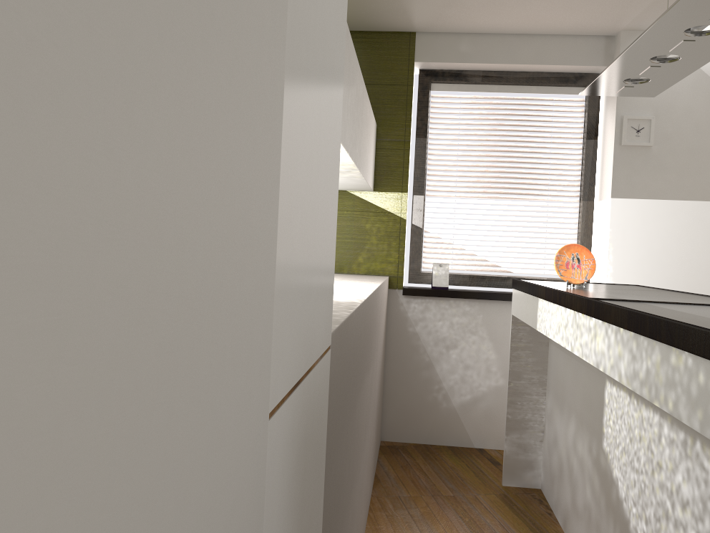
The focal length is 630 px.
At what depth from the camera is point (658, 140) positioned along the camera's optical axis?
3.87 m

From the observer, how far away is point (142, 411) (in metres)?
0.35

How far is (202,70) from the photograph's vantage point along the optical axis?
1.37ft

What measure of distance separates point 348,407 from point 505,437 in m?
2.05

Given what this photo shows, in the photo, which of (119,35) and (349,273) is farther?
(349,273)

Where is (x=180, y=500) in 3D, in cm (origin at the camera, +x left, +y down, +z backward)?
(11, 15, -42)

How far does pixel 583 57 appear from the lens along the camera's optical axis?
4.01 metres

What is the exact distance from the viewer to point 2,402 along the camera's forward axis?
228mm

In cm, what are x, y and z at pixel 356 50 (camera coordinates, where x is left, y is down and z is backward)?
(-1, -141, -413)

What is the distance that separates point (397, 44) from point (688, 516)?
3273mm

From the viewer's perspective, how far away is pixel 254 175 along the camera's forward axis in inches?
22.1

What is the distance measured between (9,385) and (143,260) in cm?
12

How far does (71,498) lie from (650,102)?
4224mm

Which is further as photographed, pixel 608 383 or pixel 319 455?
pixel 608 383

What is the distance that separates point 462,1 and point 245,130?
3401 mm

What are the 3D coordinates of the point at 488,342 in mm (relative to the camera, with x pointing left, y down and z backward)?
(-863, 488, -4105)

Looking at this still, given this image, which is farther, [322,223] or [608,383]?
[608,383]

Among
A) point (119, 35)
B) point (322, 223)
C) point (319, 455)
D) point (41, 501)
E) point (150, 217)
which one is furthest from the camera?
point (319, 455)

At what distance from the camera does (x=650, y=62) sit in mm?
2322

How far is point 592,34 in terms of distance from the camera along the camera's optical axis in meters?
3.96

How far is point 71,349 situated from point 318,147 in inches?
27.3

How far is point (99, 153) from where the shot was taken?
0.29m

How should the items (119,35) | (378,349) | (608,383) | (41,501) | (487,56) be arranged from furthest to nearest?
(487,56)
(378,349)
(608,383)
(119,35)
(41,501)
